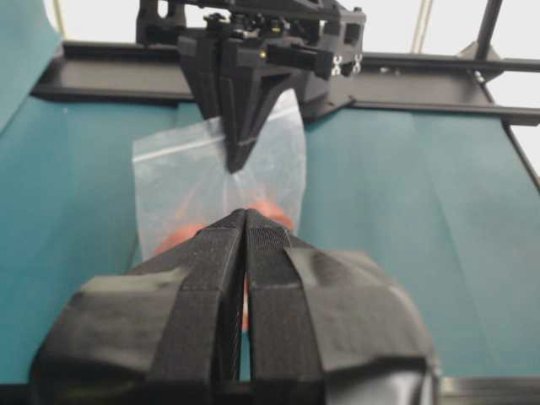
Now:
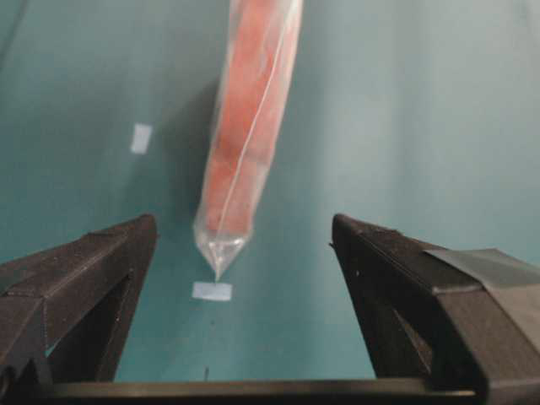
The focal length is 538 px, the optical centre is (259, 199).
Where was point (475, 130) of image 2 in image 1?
[422, 298]
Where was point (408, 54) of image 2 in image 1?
[372, 255]
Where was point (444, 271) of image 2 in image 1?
on the gripper
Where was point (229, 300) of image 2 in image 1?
out of view
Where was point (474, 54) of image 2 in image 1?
[417, 249]
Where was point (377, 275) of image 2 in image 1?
on the gripper
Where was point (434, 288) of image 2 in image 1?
on the gripper
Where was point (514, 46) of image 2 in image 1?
[445, 241]
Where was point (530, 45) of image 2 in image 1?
[456, 239]
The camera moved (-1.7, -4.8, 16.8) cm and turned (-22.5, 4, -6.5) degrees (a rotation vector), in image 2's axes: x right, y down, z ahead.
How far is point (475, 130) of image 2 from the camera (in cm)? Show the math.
Same point in image 1: (422, 298)
Lens distortion: small
With the camera's turn undone = (422, 298) rotated by (22.5, -4, 6.5) degrees = (381, 100)
Parallax in x = 381 - 475 = -94 px
Pixels from centre = 381 - 259 = 122 px
Depth = (focal length · move right - pixels from centre · move ahead) / parallax = (538 · (-1.7) - 122 · 16.8) / (-94) = (-914.6 - 2049.6) / (-94) = -2964.2 / (-94) = 31.5 cm
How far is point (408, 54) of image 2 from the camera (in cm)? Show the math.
Same point in image 1: (372, 255)
Lens distortion: small
With the camera's turn undone = (372, 255) rotated by (22.5, -4, 6.5) degrees = (341, 51)
Parallax in x = 341 - 408 = -67 px
Pixels from centre = 341 - 259 = 82 px
Depth = (focal length · move right - pixels from centre · move ahead) / parallax = (538 · (-1.7) - 82 · 16.8) / (-67) = (-914.6 - 1377.6) / (-67) = -2292.2 / (-67) = 34.2 cm
